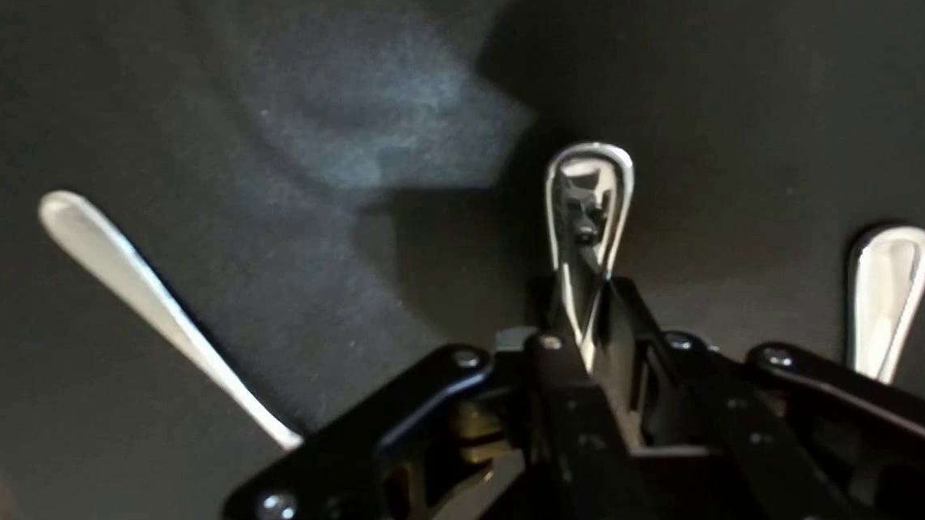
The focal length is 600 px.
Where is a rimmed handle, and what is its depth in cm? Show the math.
Location: (888, 290)
Edge pixels: (846, 285), (916, 310)
Size in pixels = √((916 − 846)² + (310 − 285)²) = 74 px
Actual size ≈ 2.3 cm
Depth = focal length × actual size ÷ size in pixels = 600 × 2.3 ÷ 74 = 18.6 cm
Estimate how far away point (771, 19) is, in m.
0.160
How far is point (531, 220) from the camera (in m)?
0.181
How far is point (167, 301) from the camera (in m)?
0.190
